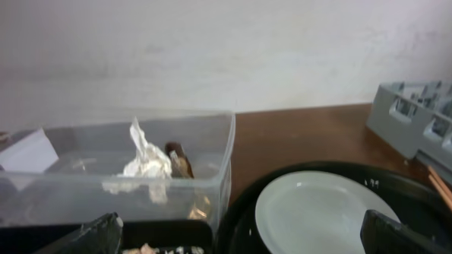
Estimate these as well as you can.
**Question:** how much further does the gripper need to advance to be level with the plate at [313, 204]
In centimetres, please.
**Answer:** 21.5 centimetres.

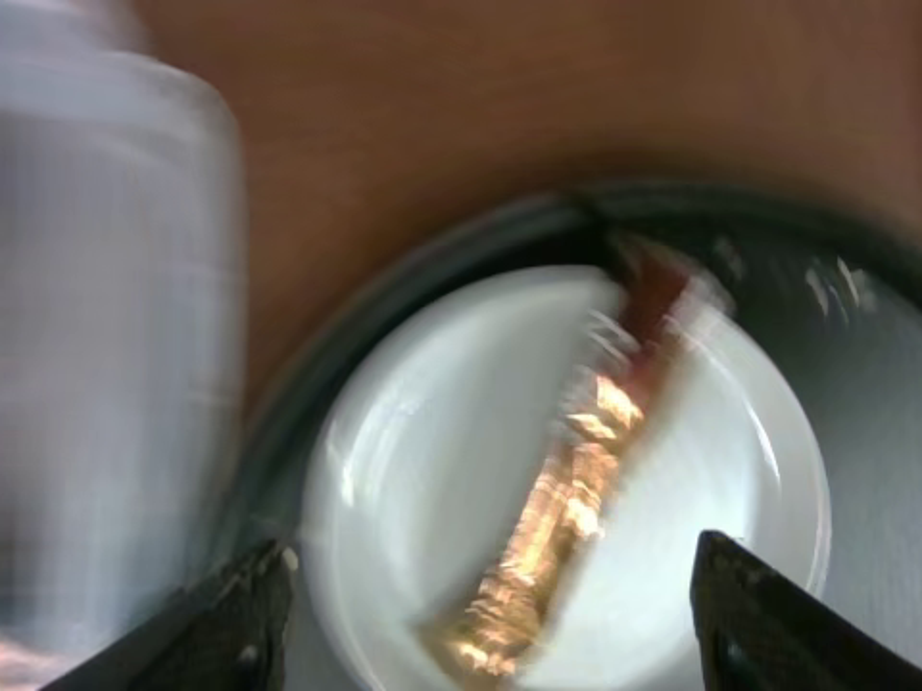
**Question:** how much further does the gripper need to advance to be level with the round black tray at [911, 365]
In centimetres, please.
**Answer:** 15.5 centimetres.

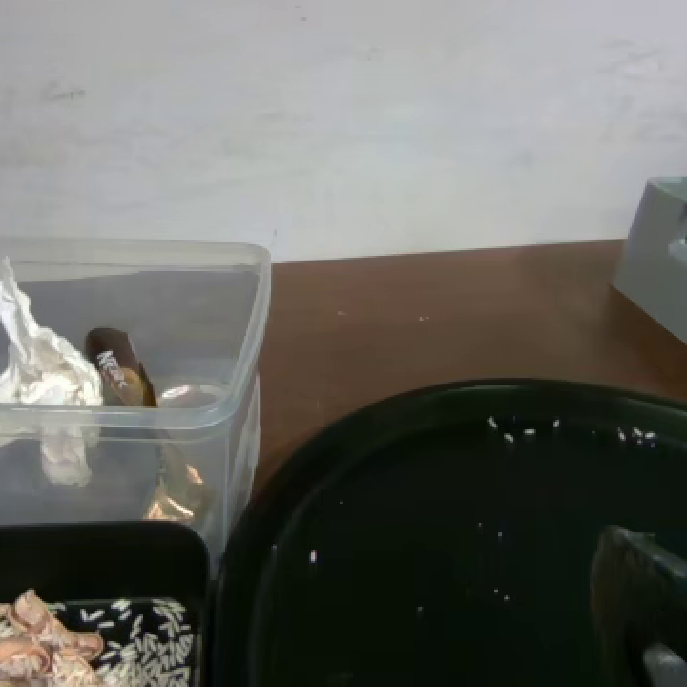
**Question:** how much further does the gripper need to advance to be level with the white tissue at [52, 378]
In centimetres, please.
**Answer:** 23.4 centimetres.

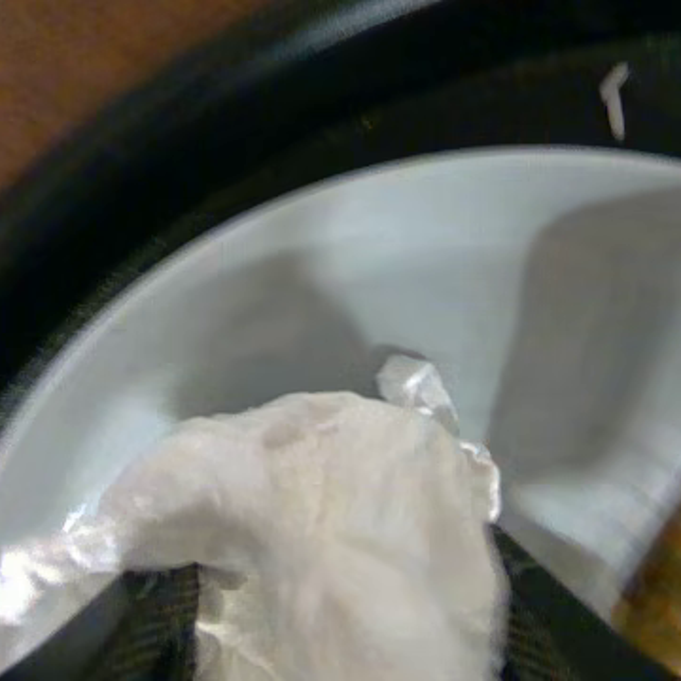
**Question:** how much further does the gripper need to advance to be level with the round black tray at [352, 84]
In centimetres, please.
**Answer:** 3.2 centimetres.

